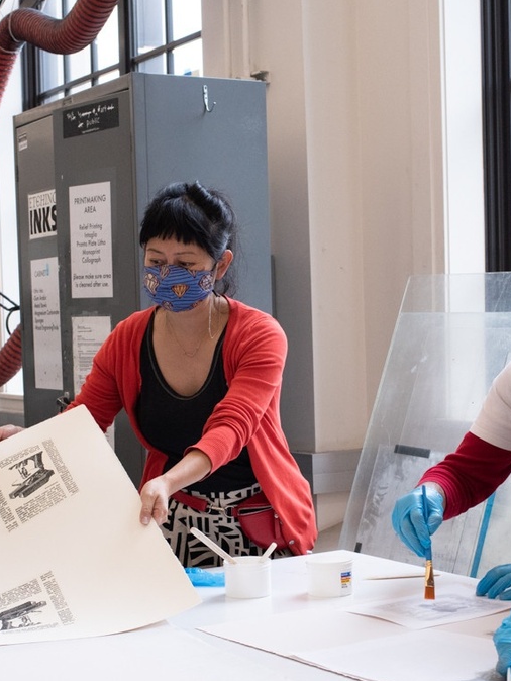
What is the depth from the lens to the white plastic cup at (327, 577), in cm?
204.7
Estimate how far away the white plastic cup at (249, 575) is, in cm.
203.9
